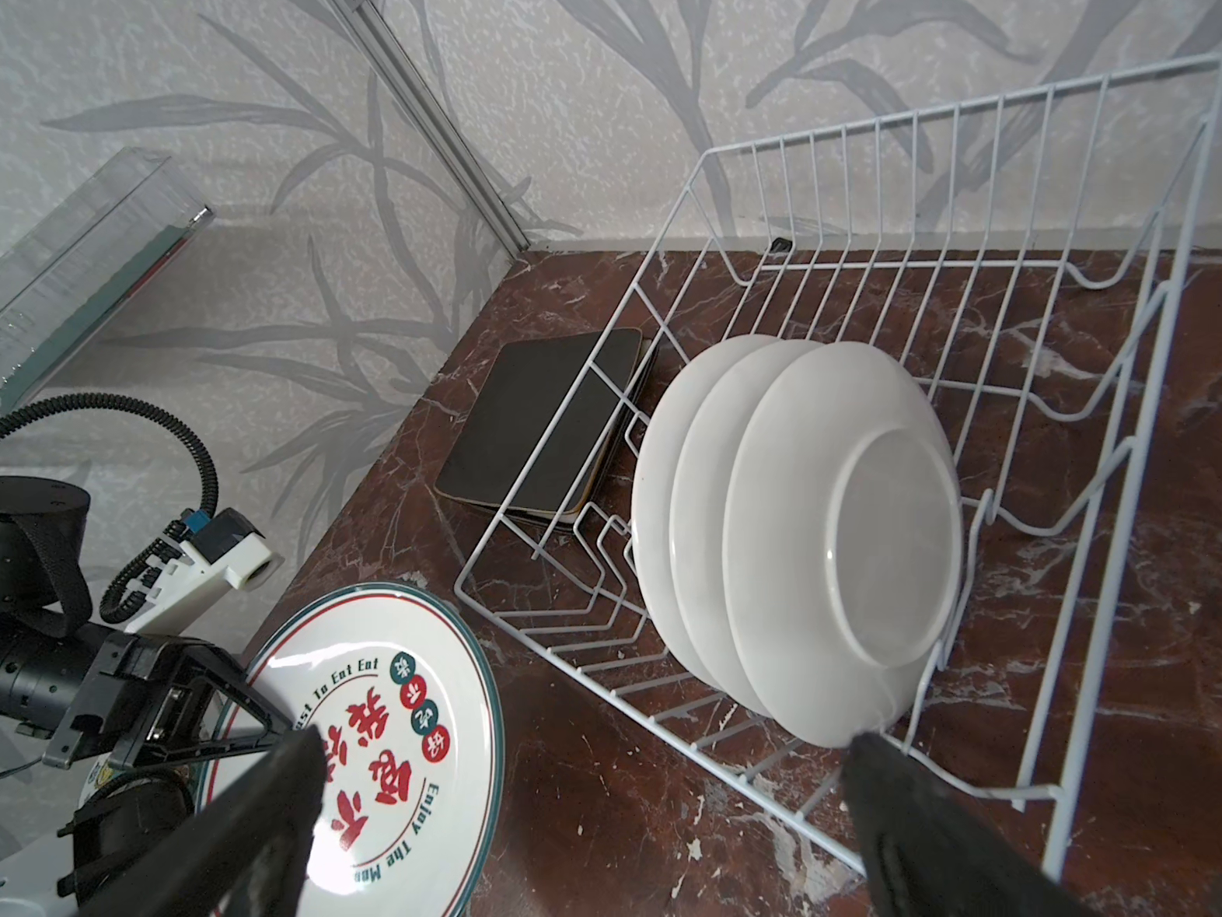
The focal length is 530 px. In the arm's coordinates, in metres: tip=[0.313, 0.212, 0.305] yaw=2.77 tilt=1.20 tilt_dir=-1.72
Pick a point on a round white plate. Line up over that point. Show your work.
Round white plate: pixel (375, 669)
Where the gripper would land: (830, 853)
Gap right in the image ≈ -0.227 m
Gap up in the image ≈ 0.091 m
Image right, in the arm's axes = (cos(yaw), sin(yaw)) = (cos(2.77), sin(2.77)) = (-0.932, 0.363)
Image up, in the arm's axes = (-sin(yaw), cos(yaw)) = (-0.363, -0.932)
Move = gap right · image right + gap up · image up = -0.227 · (-0.932, 0.363) + 0.091 · (-0.363, -0.932) = (0.179, -0.167) m
New position = tip + move = (0.313, 0.212) + (0.179, -0.167) = (0.492, 0.045) m
Length of the move = √(0.179² + (-0.167)²) = 0.245 m
Lined up already (within 0.02 m)? 0.245 ≥ 0.02, so no
